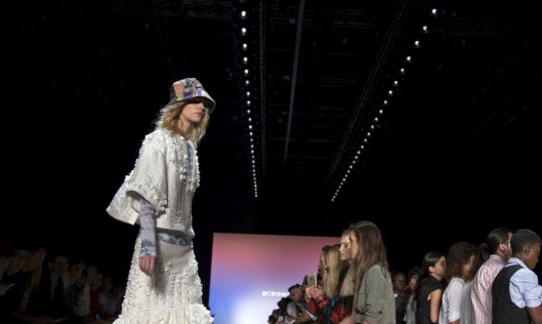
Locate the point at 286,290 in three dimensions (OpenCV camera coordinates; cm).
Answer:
(30, 245, 1510)

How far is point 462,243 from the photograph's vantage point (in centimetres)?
536

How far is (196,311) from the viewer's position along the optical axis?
268 cm

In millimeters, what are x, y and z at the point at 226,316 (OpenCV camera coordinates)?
(-820, 2916, 15111)

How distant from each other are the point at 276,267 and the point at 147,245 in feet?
42.0

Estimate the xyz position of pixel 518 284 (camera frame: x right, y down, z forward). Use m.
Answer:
(1.23, 0.61, 3.82)

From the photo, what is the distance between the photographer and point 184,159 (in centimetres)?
279

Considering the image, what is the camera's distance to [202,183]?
15.2 m

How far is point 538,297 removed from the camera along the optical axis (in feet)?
12.5

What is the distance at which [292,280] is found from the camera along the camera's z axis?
15197mm

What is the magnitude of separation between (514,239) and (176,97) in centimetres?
208

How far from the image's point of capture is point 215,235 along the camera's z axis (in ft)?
50.7

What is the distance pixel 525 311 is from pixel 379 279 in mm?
737

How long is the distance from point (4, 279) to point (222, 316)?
940cm

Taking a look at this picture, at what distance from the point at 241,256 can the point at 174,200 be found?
41.7 feet

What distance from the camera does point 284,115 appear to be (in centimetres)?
1240

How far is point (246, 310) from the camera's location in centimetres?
1511

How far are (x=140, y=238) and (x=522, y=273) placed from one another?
6.85 feet
